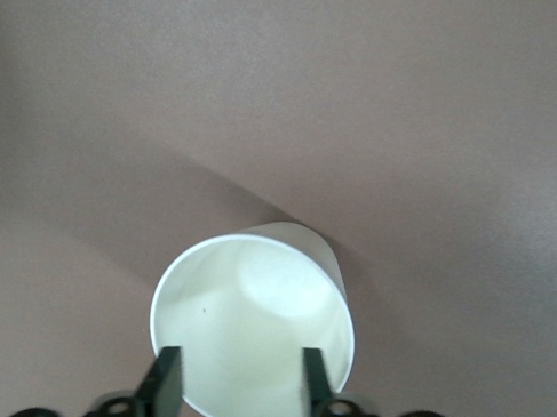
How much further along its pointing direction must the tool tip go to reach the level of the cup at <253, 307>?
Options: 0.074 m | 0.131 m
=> 0.074 m
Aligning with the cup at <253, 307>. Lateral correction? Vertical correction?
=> right by 0.002 m, up by 0.009 m
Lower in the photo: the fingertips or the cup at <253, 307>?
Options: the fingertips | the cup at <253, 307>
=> the fingertips
